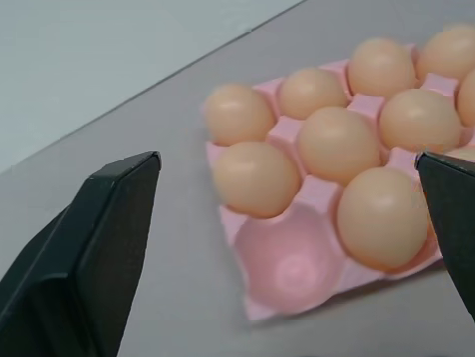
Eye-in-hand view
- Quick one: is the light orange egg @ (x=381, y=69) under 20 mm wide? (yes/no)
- no
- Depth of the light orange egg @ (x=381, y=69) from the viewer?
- I'd say 22.3 cm.
